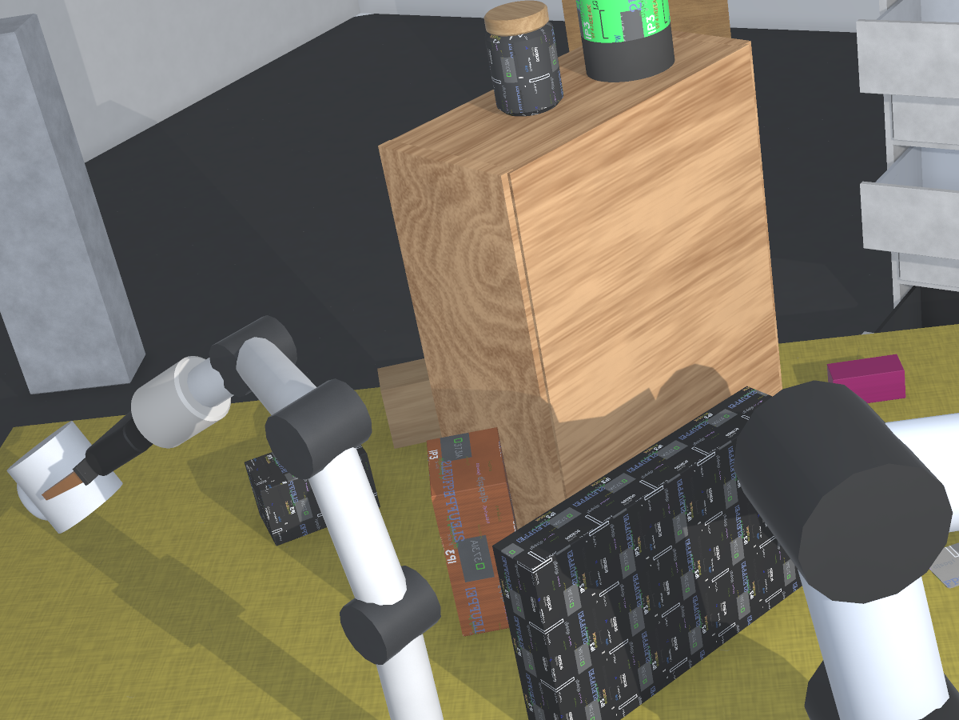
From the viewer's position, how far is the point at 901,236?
2.815 metres

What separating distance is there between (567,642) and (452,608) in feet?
0.887

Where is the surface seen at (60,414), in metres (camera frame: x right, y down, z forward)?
(-0.962, 0.126, 3.533)

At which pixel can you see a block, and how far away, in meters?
(871,378), 1.671 meters

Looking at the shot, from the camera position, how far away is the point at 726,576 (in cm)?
135.7

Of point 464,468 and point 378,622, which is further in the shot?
point 464,468

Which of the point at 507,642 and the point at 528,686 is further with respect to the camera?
the point at 507,642

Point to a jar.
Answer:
(523, 58)

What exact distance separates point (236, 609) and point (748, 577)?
20.61 inches

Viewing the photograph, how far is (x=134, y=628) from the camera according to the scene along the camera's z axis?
5.127 ft

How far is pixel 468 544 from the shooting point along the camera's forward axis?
55.34 inches

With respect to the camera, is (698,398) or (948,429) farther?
(698,398)

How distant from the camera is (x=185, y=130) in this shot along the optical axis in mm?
5136

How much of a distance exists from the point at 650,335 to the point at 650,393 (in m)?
0.062

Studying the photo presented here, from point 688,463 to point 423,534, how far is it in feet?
1.365

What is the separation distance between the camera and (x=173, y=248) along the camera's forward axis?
427.2 cm

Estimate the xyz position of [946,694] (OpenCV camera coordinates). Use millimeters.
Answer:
(327, 234, 1077)

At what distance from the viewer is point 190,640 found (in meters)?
1.529

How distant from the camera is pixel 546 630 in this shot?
1229mm
